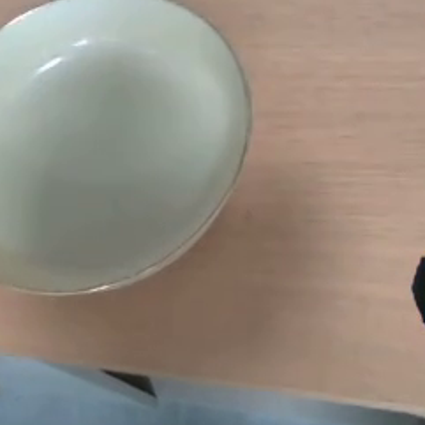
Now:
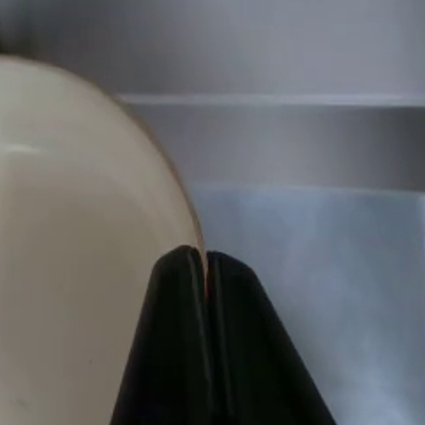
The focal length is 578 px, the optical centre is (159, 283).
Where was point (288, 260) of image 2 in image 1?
out of view
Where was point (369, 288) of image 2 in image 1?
out of view
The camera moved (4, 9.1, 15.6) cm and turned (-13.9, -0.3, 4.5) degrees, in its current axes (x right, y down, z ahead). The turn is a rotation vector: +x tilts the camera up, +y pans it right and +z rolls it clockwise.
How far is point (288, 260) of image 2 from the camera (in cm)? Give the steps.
Same point in image 1: out of view, so can't triangulate
Depth ≈ 82.4 cm
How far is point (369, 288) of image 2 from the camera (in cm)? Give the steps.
Same point in image 1: out of view, so can't triangulate
Depth ≈ 79.6 cm
